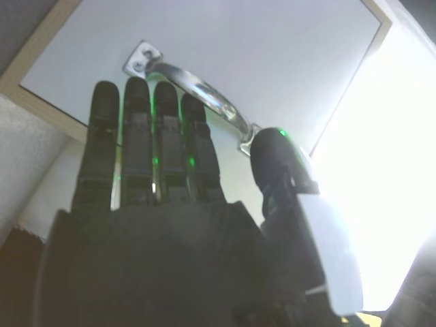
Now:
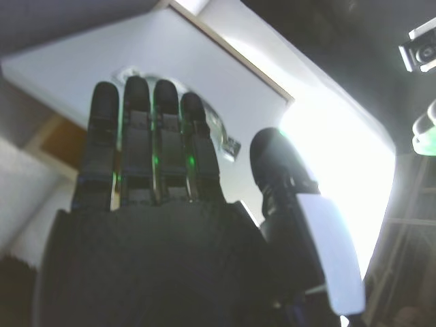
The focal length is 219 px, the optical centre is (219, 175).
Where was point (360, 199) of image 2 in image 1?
[423, 170]
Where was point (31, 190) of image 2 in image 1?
[28, 152]
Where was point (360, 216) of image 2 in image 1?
[419, 190]
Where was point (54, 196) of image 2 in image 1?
[62, 159]
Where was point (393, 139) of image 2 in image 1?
out of view
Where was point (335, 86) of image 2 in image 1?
[409, 23]
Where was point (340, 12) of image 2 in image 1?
out of view
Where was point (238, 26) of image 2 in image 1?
out of view
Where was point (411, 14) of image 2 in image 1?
out of view
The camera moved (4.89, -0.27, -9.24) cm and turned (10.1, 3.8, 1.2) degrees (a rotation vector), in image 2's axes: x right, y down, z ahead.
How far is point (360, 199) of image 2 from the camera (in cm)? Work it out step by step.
Match in image 1: (423, 170)
Lens distortion: too large to triangulate
Depth ≈ 61.5 cm
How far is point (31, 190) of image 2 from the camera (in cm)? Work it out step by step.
Match in image 1: (28, 152)
Lens distortion: too large to triangulate
Depth ≈ 33.1 cm
